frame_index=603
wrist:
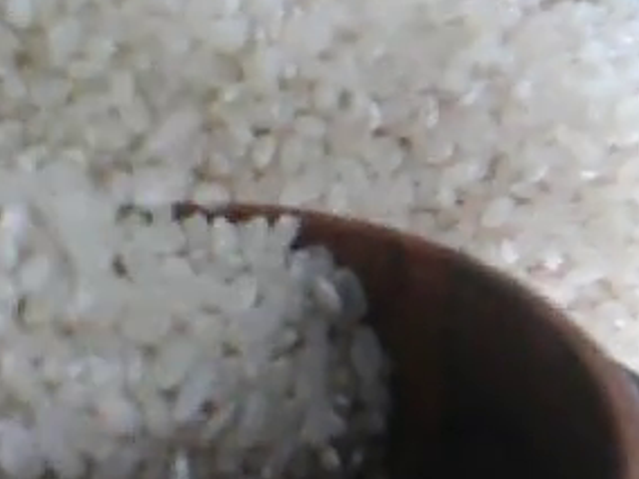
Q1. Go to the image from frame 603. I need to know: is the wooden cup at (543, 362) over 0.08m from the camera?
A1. yes

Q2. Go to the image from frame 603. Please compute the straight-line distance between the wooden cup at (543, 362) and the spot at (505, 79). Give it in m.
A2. Just about 0.057m.

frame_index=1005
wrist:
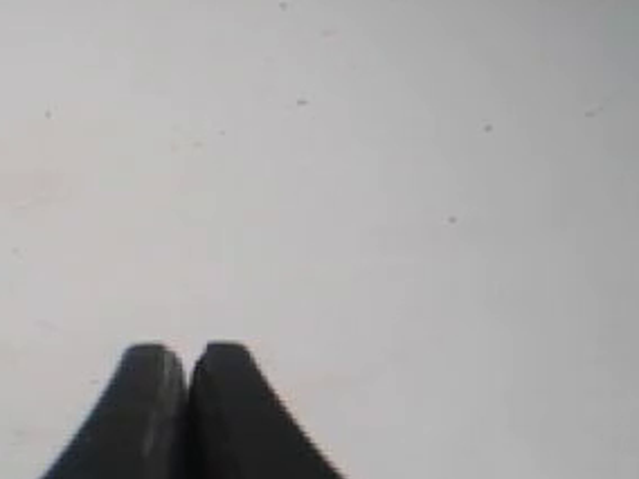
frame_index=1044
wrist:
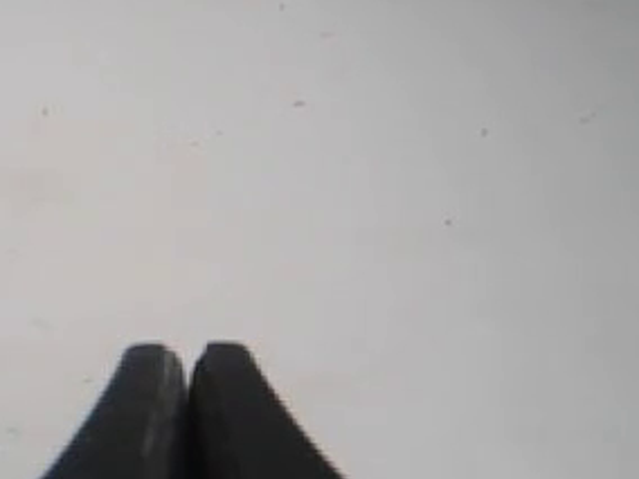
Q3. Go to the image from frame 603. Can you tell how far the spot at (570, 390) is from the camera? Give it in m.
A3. I'd say 0.101m.

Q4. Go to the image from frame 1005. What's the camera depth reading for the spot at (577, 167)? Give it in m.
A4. The depth is 0.477m.

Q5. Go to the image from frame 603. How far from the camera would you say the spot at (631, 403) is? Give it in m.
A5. Roughly 0.094m from the viewpoint.

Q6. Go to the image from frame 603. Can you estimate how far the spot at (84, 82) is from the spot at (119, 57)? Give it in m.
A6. I get 0.005m.

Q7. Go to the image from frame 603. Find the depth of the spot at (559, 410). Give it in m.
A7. Estimated at 0.103m.

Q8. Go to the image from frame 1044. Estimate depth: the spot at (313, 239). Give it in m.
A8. 0.444m.

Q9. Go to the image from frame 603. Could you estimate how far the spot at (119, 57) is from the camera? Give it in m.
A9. It's roughly 0.125m from the lens.

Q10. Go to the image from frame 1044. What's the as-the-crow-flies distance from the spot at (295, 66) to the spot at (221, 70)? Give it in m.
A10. I'd say 0.038m.

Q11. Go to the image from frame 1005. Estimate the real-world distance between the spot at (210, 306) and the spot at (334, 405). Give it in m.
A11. Approximately 0.067m.

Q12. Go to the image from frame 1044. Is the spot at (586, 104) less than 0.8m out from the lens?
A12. yes

